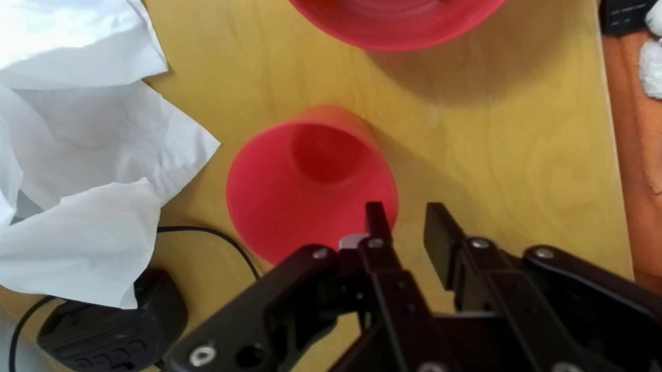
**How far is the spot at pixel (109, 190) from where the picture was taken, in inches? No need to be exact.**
8

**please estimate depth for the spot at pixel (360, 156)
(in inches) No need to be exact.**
9

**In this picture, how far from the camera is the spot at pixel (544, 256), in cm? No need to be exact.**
12

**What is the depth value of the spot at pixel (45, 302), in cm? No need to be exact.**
32

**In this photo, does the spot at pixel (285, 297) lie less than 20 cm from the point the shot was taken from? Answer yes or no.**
yes

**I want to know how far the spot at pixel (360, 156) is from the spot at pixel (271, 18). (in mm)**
96

